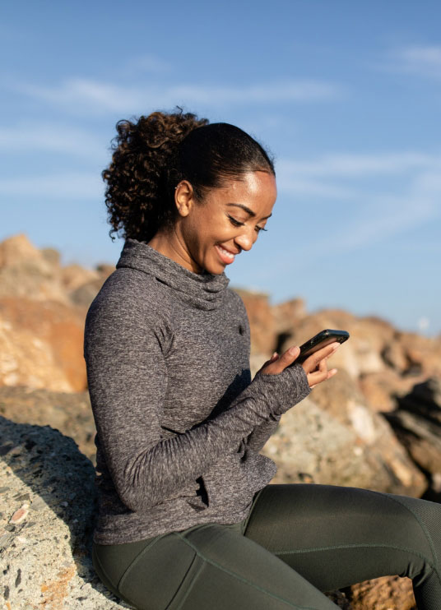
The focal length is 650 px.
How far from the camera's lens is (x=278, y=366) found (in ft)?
8.07

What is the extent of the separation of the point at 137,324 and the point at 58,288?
9.35 meters

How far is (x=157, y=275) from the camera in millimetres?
2604

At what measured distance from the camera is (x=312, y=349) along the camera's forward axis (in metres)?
2.49

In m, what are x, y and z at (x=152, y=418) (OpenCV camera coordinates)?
(-0.23, 0.39, 2.25)

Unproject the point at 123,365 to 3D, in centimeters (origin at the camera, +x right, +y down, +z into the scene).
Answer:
(-33, 21, 223)

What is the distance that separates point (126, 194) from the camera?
2949 millimetres

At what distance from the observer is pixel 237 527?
2.48 meters

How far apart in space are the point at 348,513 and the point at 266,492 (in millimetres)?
356

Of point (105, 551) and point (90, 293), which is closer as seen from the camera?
point (105, 551)

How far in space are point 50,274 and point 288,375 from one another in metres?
11.3

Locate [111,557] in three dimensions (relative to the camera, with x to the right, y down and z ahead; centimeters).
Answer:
(-38, 89, 230)

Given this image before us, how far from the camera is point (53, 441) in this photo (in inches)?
129

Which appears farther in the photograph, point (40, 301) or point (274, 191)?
point (40, 301)

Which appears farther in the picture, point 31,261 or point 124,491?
point 31,261

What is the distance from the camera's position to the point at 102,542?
235cm

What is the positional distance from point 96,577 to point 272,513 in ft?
2.39

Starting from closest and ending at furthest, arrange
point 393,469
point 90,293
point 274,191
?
point 274,191 < point 393,469 < point 90,293

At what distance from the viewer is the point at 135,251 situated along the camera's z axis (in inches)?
105

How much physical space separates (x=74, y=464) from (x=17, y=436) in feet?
1.16

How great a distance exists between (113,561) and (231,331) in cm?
109

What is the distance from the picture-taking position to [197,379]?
2516 millimetres

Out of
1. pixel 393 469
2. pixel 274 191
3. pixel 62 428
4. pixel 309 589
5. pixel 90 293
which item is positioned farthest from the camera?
pixel 90 293
